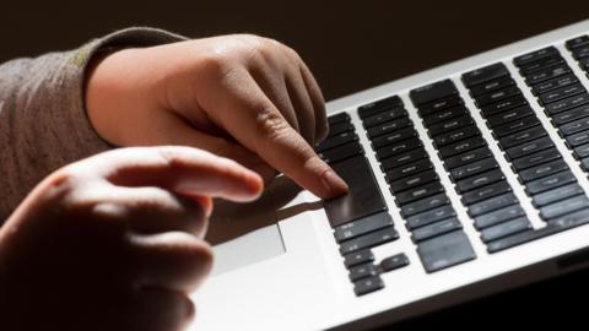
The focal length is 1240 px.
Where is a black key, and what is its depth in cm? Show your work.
Location: (356, 194)
Endpoints: (346, 222), (365, 158)
Size in pixels = √((365 - 346)² + (222 - 158)²) = 67 px
Actual size ≈ 2.4 cm
Depth = focal length × actual size / size in pixels = 1240 × 2.4 / 67 = 44.4 cm
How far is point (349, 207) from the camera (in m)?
0.44
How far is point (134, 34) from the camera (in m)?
0.51
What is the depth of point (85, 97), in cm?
49.5
